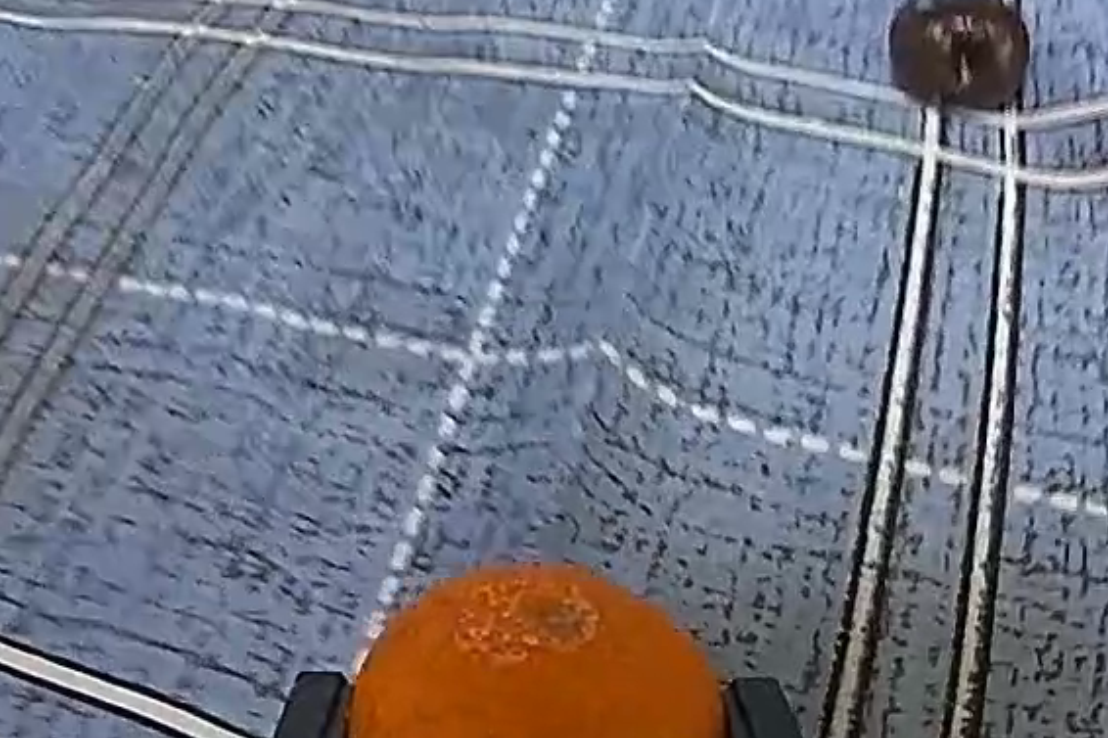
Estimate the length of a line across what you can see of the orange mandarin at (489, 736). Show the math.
Real span ≈ 3.6 cm
Opposite edges: (345, 736), (729, 736)
Apparent span = 729 − 345 = 384 px
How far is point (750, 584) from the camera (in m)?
0.159
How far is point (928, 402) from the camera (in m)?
0.176
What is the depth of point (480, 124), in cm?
22.3
